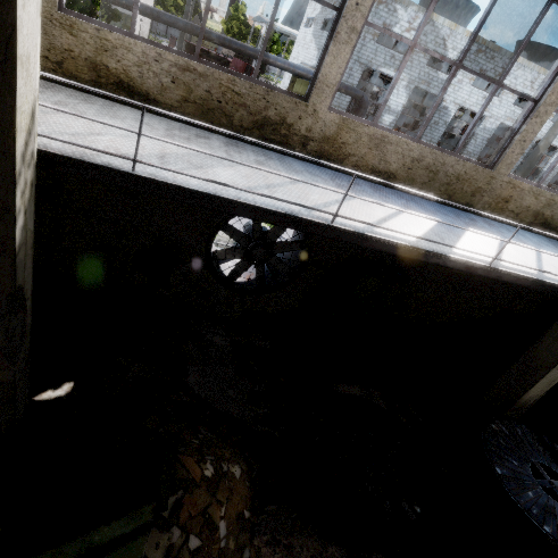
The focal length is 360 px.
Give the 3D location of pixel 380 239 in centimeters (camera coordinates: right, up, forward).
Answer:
(126, 52, 464)

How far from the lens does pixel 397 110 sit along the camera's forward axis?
94.8 ft

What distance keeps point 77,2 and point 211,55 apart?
24.6m

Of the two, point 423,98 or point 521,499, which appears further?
point 423,98

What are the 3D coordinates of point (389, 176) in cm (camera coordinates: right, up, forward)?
(207, 197, 694)

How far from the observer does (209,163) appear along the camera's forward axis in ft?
15.1

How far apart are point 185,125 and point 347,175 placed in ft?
9.87

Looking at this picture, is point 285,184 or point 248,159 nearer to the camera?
point 285,184

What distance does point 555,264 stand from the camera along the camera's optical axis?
6800 millimetres

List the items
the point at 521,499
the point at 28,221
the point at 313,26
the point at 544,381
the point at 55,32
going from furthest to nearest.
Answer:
the point at 313,26
the point at 544,381
the point at 521,499
the point at 55,32
the point at 28,221

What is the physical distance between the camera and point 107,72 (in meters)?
4.99

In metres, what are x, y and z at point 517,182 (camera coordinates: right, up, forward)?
(4.82, 2.00, 7.59)

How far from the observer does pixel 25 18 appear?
234 cm

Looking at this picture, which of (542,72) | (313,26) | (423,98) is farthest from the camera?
(423,98)

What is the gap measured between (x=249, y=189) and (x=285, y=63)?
68.2 ft

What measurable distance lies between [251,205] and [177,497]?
371cm

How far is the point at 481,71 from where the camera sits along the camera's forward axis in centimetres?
2830

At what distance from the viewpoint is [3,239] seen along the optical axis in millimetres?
3111

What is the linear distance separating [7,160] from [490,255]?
20.4 ft

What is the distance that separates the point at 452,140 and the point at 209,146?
40.7 meters

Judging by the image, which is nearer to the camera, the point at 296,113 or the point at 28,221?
the point at 28,221

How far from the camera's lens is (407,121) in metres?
48.4

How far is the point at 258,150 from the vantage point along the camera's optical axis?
5.93 meters
